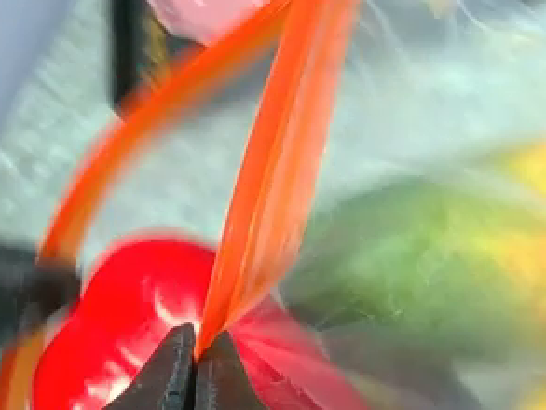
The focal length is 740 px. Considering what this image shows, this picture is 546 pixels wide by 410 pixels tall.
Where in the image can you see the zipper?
(295,107)

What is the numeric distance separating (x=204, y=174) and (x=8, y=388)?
0.370 metres

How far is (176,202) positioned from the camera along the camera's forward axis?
56.5cm

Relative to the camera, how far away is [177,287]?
185mm

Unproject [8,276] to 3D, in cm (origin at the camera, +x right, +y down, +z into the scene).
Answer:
(-7.0, 1.9, 18.9)

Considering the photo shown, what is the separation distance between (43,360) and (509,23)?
0.381 m

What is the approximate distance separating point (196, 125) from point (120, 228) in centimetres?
10.3

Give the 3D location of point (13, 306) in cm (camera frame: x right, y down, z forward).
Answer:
(-7.0, 2.8, 19.3)

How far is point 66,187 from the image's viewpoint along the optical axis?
24.68 inches

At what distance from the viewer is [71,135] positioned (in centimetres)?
64.1

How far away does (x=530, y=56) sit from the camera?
0.457 m

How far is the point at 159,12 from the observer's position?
59.3 cm

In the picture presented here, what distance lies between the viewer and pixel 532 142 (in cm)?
43.1

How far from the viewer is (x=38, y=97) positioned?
675mm
